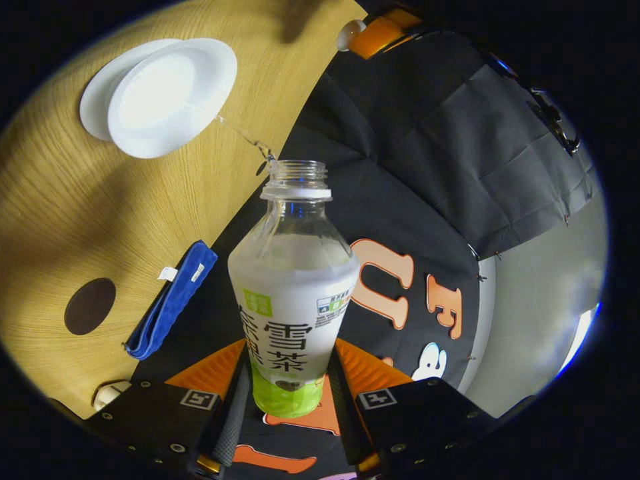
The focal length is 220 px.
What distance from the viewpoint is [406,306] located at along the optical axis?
67.5 centimetres

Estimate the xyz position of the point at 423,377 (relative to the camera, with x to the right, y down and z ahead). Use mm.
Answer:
(415, 564, 569)

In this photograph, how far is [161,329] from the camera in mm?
350

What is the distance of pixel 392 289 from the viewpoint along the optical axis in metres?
0.683

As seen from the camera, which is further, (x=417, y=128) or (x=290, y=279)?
(x=417, y=128)

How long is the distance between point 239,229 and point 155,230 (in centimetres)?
34.3

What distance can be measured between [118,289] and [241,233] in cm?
41.1

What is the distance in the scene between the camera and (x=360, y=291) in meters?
0.627

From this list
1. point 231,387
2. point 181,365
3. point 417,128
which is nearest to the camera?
point 231,387

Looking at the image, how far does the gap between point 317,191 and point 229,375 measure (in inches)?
4.27

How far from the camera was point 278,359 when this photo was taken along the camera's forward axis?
9.2cm

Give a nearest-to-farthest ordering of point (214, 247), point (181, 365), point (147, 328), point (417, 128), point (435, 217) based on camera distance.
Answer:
point (147, 328)
point (181, 365)
point (214, 247)
point (417, 128)
point (435, 217)

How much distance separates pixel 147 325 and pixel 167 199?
0.323m

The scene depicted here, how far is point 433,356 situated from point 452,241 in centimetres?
62.7

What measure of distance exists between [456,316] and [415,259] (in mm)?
395

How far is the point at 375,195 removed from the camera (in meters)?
0.821

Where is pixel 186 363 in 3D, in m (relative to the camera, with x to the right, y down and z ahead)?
(-0.311, 0.345, 0.363)

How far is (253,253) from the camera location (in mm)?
81

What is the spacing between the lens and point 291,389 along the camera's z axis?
10.4 cm

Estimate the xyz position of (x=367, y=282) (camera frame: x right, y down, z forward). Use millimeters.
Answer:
(150, 149, 654)

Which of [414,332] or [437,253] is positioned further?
[437,253]

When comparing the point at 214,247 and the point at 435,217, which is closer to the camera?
the point at 214,247

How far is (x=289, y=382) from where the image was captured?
0.101 metres
